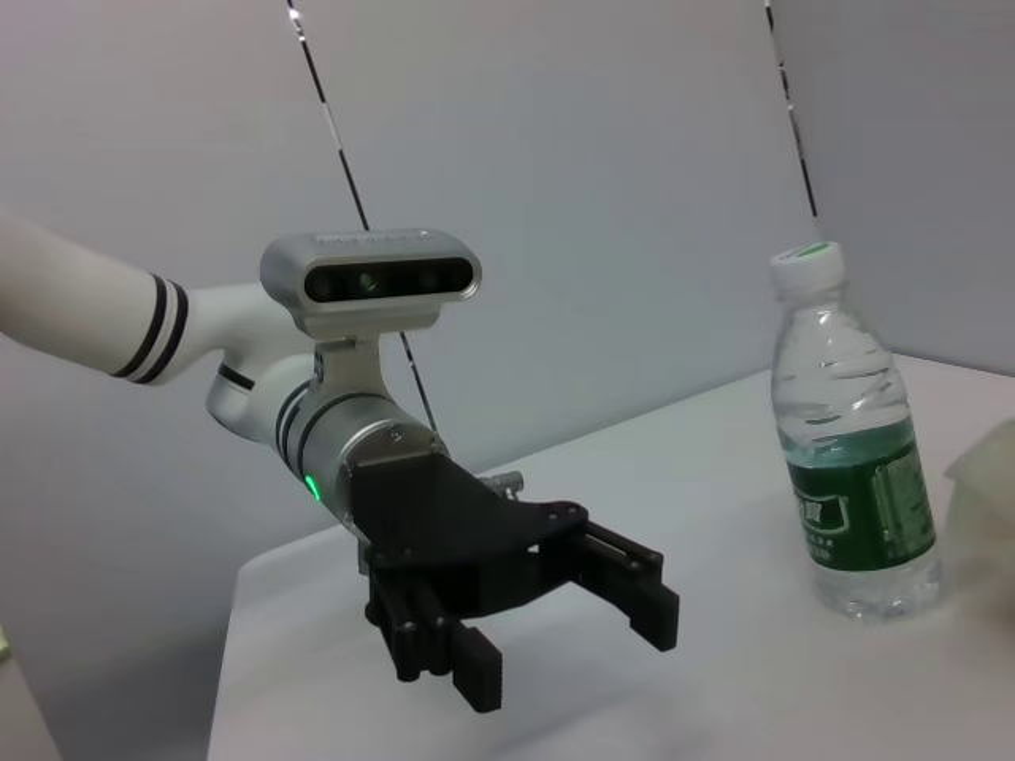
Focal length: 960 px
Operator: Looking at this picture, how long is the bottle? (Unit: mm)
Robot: 179 millimeters.
